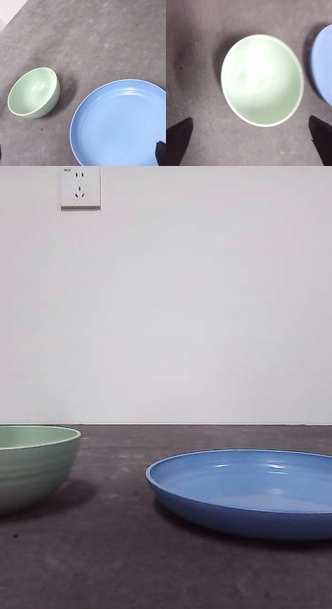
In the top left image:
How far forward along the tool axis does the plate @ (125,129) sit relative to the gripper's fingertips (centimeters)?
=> 24.2 cm.
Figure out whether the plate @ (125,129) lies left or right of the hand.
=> Right.
